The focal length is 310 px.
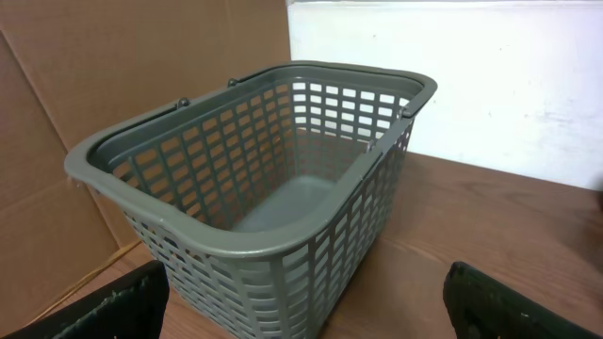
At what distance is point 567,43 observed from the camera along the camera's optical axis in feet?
1.837

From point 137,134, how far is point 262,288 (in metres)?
0.254

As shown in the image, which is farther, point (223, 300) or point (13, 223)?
point (13, 223)

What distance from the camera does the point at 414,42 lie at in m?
0.694

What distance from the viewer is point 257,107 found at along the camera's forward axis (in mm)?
544

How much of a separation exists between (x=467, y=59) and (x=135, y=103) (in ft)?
2.181

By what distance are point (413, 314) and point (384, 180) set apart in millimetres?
205

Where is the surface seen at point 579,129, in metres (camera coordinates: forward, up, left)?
(0.610, 0.081, -0.556)

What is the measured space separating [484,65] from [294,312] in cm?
63.5

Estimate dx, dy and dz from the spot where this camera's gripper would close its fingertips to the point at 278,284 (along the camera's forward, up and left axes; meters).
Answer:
(0.152, -0.059, 0.020)

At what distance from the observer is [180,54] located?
0.562 metres

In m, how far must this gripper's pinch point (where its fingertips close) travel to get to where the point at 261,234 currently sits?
0.109

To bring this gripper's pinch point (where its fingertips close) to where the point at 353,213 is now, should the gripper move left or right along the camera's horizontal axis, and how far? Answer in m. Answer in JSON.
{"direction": "right", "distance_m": 0.054}

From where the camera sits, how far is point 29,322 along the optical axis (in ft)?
1.516

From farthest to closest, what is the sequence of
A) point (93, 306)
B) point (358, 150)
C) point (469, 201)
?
1. point (469, 201)
2. point (358, 150)
3. point (93, 306)

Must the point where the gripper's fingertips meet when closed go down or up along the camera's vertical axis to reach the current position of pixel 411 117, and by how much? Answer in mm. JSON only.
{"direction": "up", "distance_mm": 95}

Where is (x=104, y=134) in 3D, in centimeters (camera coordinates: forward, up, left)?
(34.7, 4.1, 22.8)

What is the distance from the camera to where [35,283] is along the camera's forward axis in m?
0.454

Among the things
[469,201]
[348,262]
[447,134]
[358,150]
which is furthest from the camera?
[447,134]

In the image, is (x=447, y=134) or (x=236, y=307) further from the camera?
(x=447, y=134)

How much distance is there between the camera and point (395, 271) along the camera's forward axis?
502 millimetres

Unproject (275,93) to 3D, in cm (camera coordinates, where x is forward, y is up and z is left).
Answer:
(58.0, 14.4, 5.4)

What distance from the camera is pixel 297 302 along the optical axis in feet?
0.951

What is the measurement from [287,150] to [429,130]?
0.377 m

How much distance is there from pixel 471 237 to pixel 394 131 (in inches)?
13.86

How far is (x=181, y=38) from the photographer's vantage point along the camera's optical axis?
55.6 cm

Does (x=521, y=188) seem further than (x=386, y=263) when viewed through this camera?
Yes
